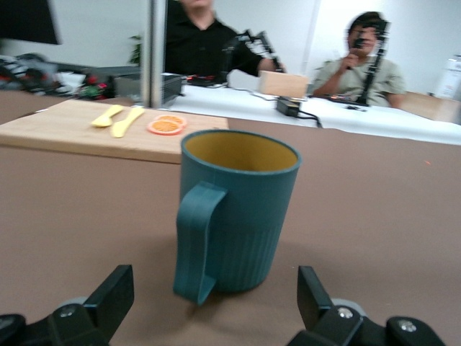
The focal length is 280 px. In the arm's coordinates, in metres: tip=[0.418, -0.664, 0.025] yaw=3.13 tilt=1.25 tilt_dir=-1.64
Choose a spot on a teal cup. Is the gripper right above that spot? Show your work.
Teal cup: at (239, 173)
Where the gripper would land: (210, 316)
Gap right in the picture ≈ 0.005 m
Gap up in the picture ≈ 0.016 m
Picture right, in the arm's axes = (cos(yaw), sin(yaw)) = (cos(3.13), sin(3.13)) = (-1.000, 0.012)
Picture up, in the arm's axes = (-sin(yaw), cos(yaw)) = (-0.012, -1.000)
Move = gap right · picture right + gap up · picture up = 0.005 · (-1.000, 0.012) + 0.016 · (-0.012, -1.000) = (-0.005, -0.016) m
Target = tip + move = (0.418, -0.664) + (-0.005, -0.016) = (0.413, -0.680) m
Length of the move = √((-0.005)² + (-0.016)²) = 0.017 m
Lined up (within 0.02 m)? 0.017 < 0.02, so yes
